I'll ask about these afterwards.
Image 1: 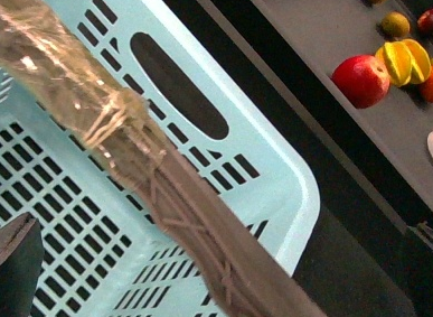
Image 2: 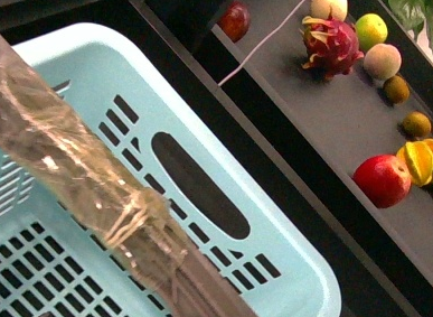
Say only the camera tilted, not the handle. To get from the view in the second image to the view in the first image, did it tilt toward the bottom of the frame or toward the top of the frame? toward the bottom of the frame
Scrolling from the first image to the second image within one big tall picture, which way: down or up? up
